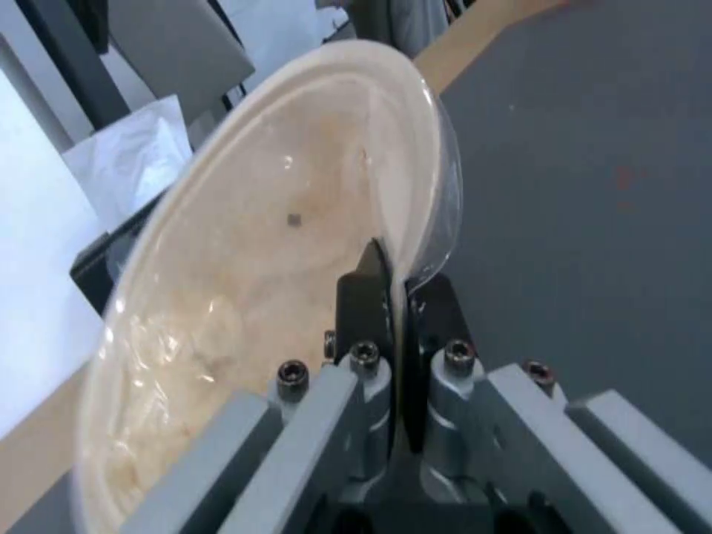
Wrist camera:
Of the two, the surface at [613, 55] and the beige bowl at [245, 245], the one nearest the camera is the beige bowl at [245, 245].
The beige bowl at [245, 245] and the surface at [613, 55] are 12.1 inches apart.
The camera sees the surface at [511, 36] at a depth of 18.6 inches.
